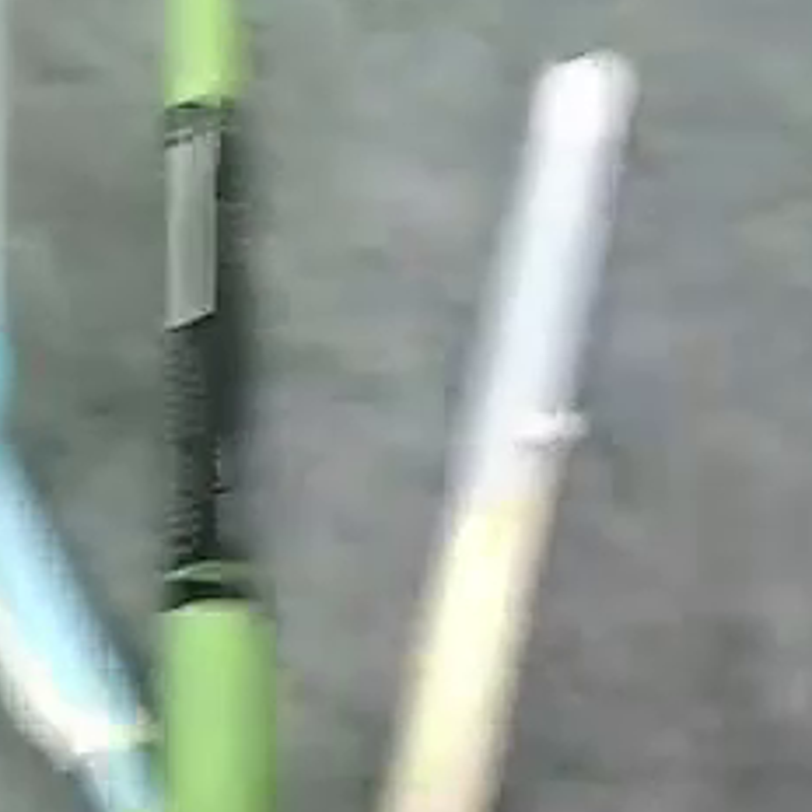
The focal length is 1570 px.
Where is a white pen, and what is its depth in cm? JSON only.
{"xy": [505, 474], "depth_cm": 22.8}
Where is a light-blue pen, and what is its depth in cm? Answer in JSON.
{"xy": [33, 635], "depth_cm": 20.5}
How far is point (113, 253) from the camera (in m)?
0.23
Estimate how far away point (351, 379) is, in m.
0.23
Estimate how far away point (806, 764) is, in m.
0.23
